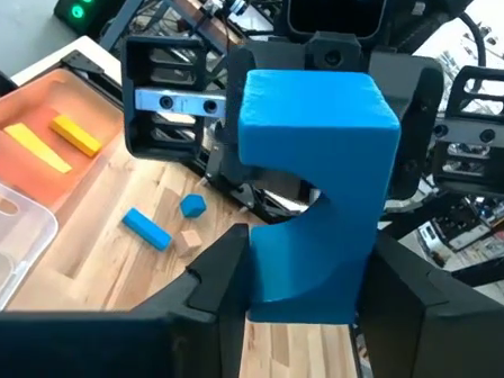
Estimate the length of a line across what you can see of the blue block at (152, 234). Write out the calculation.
Real span ≈ 7.4 cm
Opposite edges: (126, 214), (167, 245)
Apparent span = √((167 − 126)² + (245 − 214)²) = 51 px
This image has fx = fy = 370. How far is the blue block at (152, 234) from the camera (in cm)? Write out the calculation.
Distance from the camera = focal length × real span ÷ apparent span = 370 × 7.4 ÷ 51 = 53.7 cm
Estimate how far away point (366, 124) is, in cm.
6.9
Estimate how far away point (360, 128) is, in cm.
6.9
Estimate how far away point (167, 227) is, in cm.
57.9
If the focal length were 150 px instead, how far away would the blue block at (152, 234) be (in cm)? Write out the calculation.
Distance from the camera = focal length × real span ÷ apparent span = 150 × 7.4 ÷ 51 = 21.8 cm
